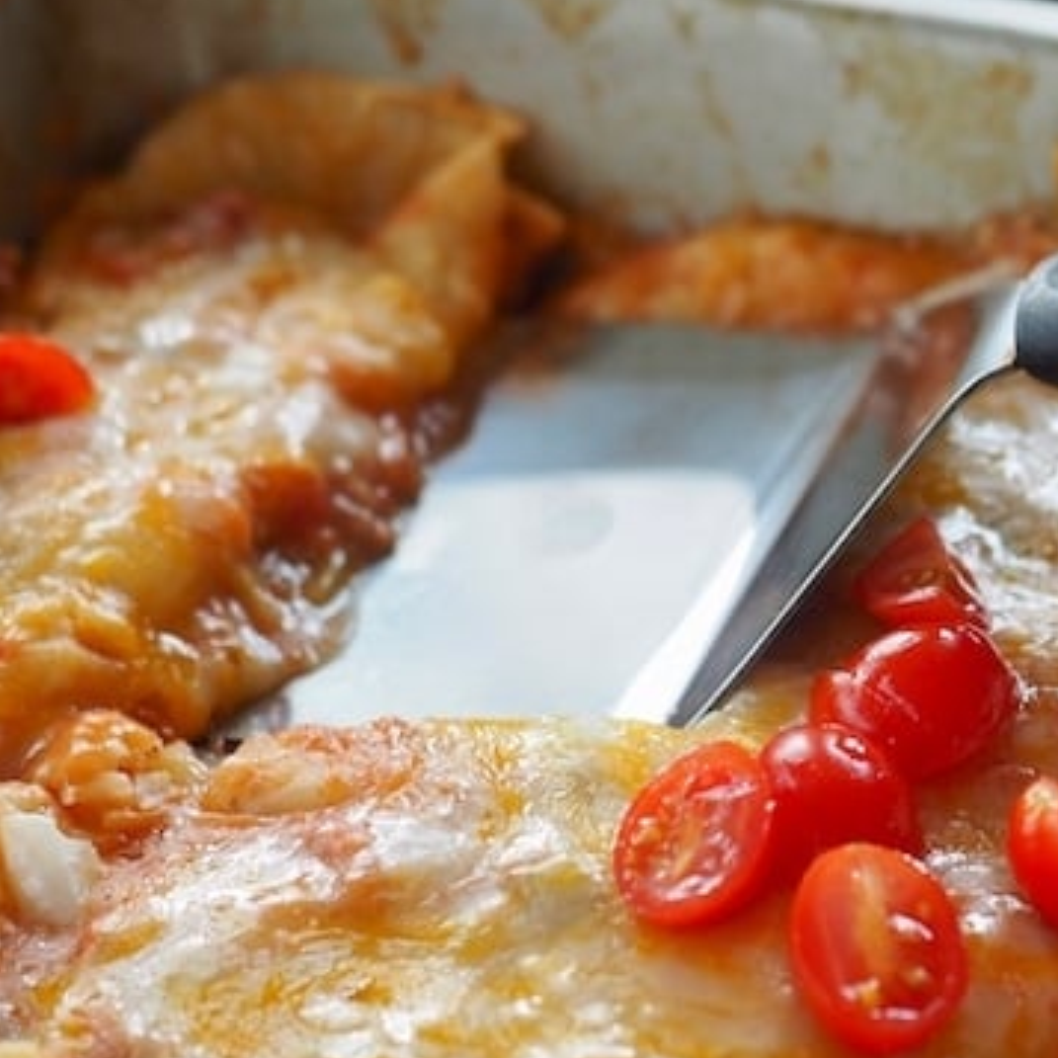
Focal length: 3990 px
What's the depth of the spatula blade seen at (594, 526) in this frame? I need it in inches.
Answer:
That's 22.3 in.
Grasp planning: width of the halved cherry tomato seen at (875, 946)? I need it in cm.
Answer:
Probably around 1.9 cm.
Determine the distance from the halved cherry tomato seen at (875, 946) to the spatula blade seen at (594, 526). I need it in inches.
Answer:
roughly 5.6 in
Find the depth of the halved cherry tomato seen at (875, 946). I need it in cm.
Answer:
Its depth is about 43.5 cm.
